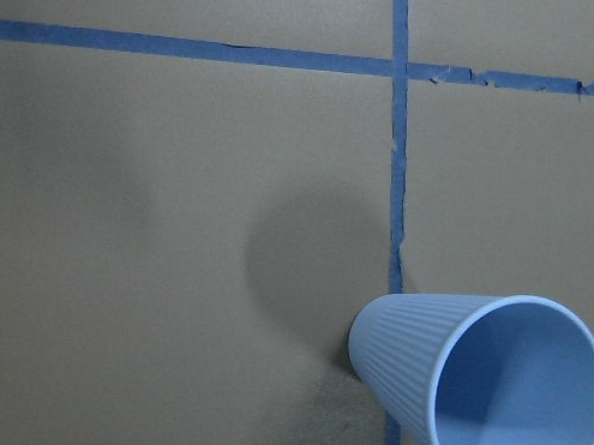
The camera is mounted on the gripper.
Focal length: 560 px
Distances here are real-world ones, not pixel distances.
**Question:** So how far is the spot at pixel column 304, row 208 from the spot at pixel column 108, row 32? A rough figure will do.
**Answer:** approx 14 centimeters

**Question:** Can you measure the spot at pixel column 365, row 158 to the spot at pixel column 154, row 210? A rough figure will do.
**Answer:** Around 12 centimeters.

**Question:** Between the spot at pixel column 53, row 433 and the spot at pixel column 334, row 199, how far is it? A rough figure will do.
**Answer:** Looks like 19 centimeters.

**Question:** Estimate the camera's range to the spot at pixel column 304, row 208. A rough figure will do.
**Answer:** Somewhere near 31 centimeters.

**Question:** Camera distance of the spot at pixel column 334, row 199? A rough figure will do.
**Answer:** Its depth is about 31 centimeters.

